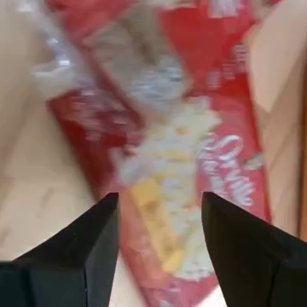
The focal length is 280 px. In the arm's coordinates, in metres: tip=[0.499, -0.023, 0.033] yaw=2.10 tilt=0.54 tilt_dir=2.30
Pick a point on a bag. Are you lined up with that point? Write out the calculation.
Bag: pixel (183, 128)
Going straight down, the gripper lands at: (133, 182)
Gap right in the picture ≈ 0.027 m
Gap up in the picture ≈ 0.024 m
Picture right, in the arm's axes = (cos(yaw), sin(yaw)) = (cos(2.10), sin(2.10)) = (-0.505, 0.863)
Picture up, in the arm's axes = (-sin(yaw), cos(yaw)) = (-0.863, -0.505)
Move = gap right × picture right + gap up × picture up = 0.027 × (-0.505, 0.863) + 0.024 × (-0.863, -0.505) = (-0.034, 0.011) m
Target = tip + move = (0.499, -0.023) + (-0.034, 0.011) = (0.465, -0.012) m
Length of the move = √((-0.034)² + 0.011²) = 0.036 m
Lined up (within 0.02 m)? 0.036 ≥ 0.02, so no
